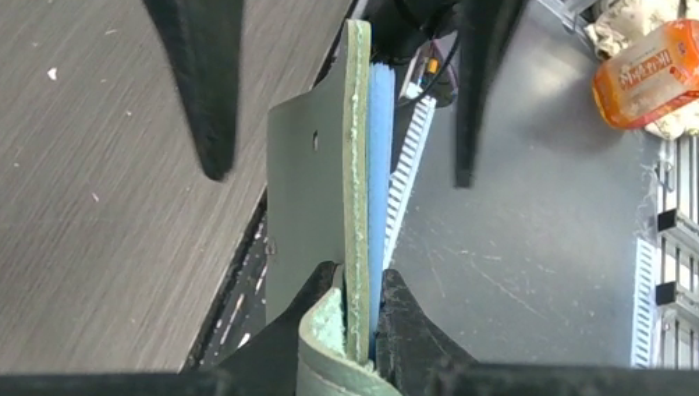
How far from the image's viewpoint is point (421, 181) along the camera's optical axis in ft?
2.048

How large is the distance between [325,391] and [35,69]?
483 mm

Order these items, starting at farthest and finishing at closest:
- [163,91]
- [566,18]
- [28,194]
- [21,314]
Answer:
1. [566,18]
2. [163,91]
3. [28,194]
4. [21,314]

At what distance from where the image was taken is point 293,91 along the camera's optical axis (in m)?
0.585

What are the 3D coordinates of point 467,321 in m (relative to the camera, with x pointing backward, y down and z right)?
(-0.587, 0.121, 0.116)

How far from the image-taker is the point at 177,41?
0.153m

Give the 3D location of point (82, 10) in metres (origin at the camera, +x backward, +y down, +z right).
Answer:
(-0.506, -0.156, -0.222)

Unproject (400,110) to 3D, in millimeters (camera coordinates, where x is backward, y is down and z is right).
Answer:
(-643, -93, 55)

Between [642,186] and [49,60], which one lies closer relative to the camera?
[49,60]

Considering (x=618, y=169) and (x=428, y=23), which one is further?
(x=618, y=169)

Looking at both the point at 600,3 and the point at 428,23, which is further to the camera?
the point at 600,3

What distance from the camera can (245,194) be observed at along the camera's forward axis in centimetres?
52.2

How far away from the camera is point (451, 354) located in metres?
0.090

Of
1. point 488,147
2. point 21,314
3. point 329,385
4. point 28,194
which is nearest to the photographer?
point 329,385

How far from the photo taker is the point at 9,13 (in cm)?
47.5

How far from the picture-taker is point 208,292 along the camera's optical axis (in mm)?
474

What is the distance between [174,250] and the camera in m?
0.473

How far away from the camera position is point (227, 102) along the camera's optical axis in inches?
6.88

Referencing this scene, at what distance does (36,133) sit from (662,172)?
803mm

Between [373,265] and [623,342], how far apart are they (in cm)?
67.1

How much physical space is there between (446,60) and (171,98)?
0.988ft

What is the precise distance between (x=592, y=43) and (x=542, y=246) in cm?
37.7

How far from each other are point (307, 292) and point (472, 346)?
49.1 cm
